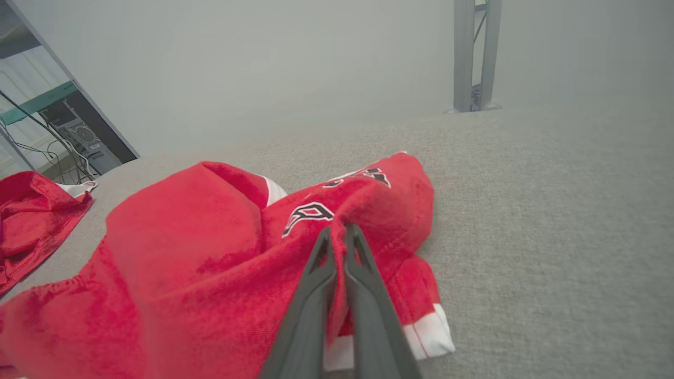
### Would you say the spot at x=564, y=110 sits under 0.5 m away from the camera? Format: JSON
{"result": true}

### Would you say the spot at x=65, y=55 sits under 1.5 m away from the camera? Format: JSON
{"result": true}

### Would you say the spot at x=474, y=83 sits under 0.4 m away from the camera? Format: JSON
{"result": false}

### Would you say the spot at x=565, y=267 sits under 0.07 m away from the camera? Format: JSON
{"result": false}

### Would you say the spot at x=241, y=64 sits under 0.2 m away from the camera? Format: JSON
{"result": false}

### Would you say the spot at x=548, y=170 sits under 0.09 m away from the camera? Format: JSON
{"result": false}

